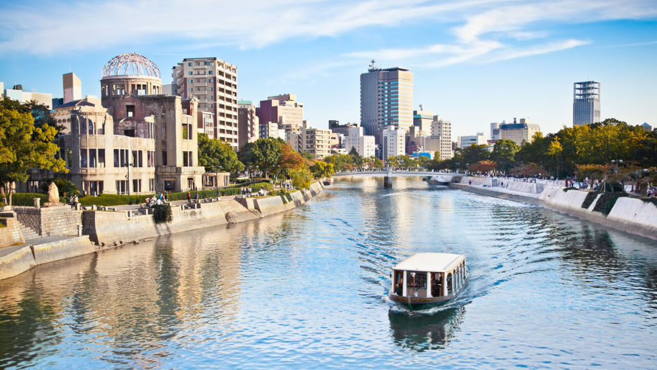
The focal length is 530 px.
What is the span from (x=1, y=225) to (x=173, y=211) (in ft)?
71.0

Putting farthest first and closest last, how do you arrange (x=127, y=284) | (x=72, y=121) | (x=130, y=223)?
1. (x=72, y=121)
2. (x=130, y=223)
3. (x=127, y=284)

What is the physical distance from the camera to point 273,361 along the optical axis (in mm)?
25250

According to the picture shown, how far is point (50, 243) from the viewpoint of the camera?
43156 millimetres

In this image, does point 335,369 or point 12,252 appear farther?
point 12,252

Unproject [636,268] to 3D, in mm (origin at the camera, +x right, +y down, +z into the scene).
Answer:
(24530, 6625, 42375)

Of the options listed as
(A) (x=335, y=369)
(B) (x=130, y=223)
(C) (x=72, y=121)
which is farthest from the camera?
(C) (x=72, y=121)

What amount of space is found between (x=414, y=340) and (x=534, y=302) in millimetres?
10223

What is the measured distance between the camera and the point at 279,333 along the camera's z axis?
2881cm

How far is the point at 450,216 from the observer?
78.1 metres

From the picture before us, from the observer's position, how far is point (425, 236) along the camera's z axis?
5831 centimetres

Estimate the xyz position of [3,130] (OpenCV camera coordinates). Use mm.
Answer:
(-28987, -4893, 47406)

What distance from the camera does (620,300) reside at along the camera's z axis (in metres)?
33.7

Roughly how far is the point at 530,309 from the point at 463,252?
1659 centimetres

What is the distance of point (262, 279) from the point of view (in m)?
39.8

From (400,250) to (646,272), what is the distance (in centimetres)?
1967

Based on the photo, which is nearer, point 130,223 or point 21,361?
point 21,361

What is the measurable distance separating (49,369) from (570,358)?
80.1 ft

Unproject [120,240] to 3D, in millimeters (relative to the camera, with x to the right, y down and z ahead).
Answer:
(-20357, 5443, 52125)

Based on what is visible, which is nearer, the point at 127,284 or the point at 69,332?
the point at 69,332

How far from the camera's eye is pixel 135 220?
55.1 m

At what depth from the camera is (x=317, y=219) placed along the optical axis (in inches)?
2970

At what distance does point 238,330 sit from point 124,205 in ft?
132
